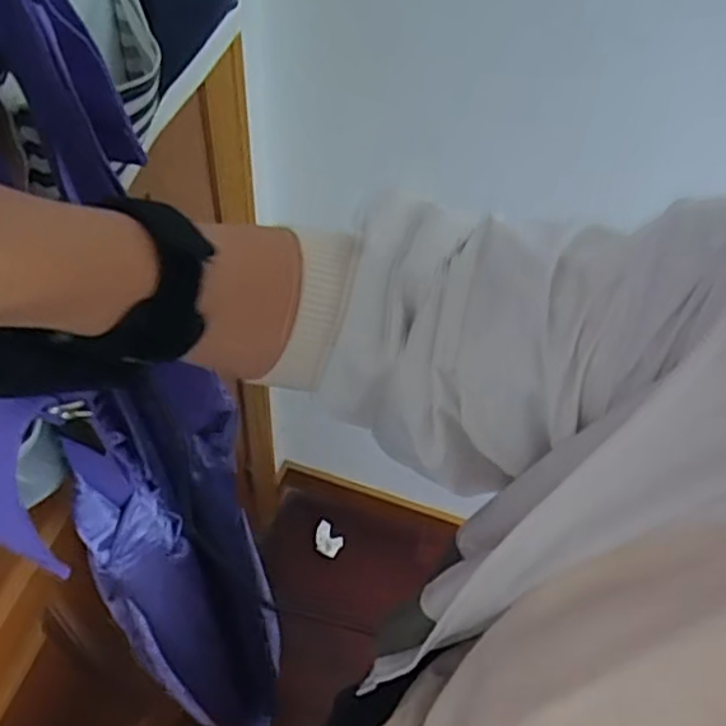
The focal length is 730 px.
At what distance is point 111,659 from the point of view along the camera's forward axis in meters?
0.88

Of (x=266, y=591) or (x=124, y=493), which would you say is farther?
(x=266, y=591)

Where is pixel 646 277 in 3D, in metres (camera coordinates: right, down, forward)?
(0.110, -0.033, 0.283)

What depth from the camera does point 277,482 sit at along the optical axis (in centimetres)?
159.4

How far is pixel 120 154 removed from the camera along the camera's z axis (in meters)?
0.42

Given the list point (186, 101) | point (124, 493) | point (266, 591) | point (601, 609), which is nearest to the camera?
point (601, 609)

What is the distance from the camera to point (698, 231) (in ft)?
0.90

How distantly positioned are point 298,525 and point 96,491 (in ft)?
3.89

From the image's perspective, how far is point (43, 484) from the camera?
523 millimetres

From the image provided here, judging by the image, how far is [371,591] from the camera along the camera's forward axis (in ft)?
5.36

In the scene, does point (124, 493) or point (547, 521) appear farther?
point (124, 493)

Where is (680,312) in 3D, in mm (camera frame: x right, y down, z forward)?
(119, -19, 272)

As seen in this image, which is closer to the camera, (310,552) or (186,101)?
(186,101)

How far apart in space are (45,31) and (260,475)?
1.32 m

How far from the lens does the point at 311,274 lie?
0.33 metres

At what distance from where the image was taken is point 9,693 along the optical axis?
76.6cm

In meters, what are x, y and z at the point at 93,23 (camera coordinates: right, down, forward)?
(-0.191, -0.241, 0.518)

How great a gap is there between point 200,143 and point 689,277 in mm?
642

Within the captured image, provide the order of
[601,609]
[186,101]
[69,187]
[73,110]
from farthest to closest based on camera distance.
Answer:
[186,101] → [69,187] → [73,110] → [601,609]

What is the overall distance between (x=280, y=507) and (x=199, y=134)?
0.99 m

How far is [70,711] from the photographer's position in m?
1.18

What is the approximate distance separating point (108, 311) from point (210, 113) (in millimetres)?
591

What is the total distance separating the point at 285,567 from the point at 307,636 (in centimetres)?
15.0
